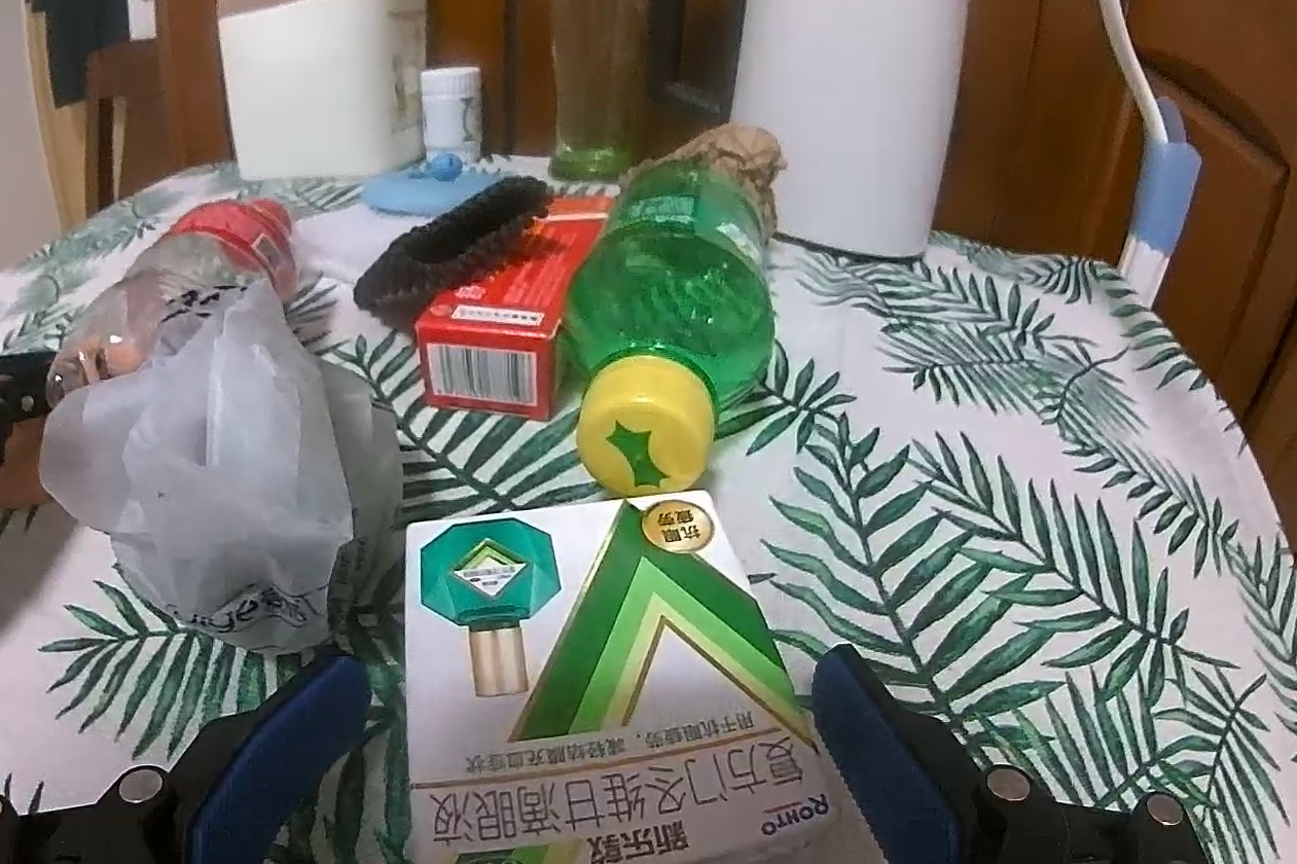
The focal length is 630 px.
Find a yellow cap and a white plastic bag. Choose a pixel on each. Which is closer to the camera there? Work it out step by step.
Yellow cap: pixel (646, 410), depth ≈ 12.5 cm
White plastic bag: pixel (212, 462), depth ≈ 8.8 cm
Depths: 8.8 < 12.5
Closer to the camera: white plastic bag
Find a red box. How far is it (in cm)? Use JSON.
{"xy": [487, 336], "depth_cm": 17.0}
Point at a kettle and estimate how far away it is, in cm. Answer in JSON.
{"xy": [824, 25], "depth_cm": 23.2}
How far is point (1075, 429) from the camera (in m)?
0.200
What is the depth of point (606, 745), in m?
0.093
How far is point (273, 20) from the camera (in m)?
0.307
